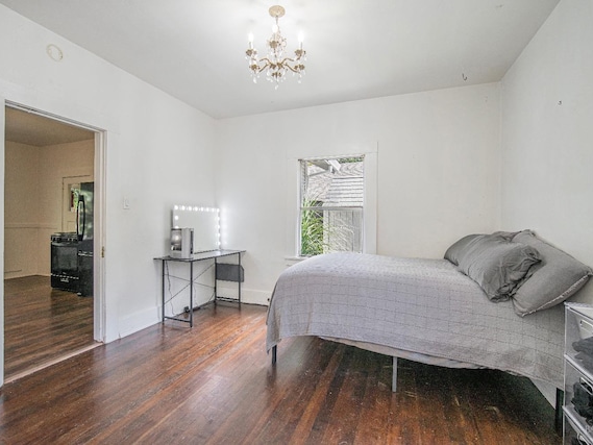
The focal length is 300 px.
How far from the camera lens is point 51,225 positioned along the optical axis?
5.91 metres

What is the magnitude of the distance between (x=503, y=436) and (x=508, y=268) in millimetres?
889

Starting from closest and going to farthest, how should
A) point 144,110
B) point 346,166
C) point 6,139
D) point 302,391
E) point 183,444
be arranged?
point 183,444
point 302,391
point 144,110
point 346,166
point 6,139

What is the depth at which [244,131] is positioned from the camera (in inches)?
167

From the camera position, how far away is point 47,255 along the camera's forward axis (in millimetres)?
5924

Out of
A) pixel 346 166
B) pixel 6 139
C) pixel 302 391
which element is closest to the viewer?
pixel 302 391

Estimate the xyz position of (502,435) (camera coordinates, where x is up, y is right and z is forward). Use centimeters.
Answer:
(-113, 110, 164)

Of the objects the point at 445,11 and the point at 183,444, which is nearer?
the point at 183,444

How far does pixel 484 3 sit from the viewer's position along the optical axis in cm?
203

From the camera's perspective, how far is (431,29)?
230 centimetres

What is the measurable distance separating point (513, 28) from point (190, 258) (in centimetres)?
344

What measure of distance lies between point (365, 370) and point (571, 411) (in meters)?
1.23

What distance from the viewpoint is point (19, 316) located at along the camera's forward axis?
343cm

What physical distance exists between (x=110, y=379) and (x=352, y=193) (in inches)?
120

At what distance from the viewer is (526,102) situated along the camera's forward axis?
251 cm

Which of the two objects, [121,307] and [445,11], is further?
[121,307]

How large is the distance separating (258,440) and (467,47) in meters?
3.19

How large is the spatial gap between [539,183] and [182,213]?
11.3 ft

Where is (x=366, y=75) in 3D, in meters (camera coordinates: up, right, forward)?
(1.47, 0.69, 3.03)

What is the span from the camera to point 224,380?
2.13m

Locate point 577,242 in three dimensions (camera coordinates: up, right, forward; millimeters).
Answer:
(-111, 1582, 1745)

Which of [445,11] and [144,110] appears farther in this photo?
[144,110]

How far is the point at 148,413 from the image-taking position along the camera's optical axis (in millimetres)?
1746
